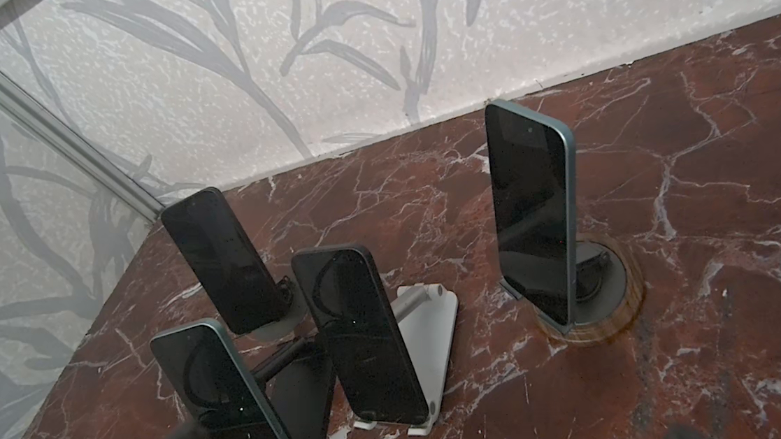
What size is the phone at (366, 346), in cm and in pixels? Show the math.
True span ~ 14.7 cm
Endpoints: (325, 247), (397, 422)
Apparent span = sqrt((397 - 325)**2 + (422 - 247)**2) = 189 px
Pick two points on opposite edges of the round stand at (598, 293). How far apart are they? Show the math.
True span ~ 8.9 cm
Endpoints: (573, 344), (624, 245)
Apparent span = sqrt((624 - 573)**2 + (344 - 245)**2) = 111 px
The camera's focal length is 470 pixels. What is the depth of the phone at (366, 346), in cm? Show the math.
Depth = focal length * true span / apparent span = 470 * 14.7 / 189 = 36.6 cm
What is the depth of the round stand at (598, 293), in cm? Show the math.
Depth = focal length * true span / apparent span = 470 * 8.9 / 111 = 37.7 cm
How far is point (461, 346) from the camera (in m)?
0.408
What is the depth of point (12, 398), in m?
0.709
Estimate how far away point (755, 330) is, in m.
0.312
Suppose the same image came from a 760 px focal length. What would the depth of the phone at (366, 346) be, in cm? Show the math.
Depth = focal length * true span / apparent span = 760 * 14.7 / 189 = 59.1 cm
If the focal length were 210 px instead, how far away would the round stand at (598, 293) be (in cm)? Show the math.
Depth = focal length * true span / apparent span = 210 * 8.9 / 111 = 16.8 cm
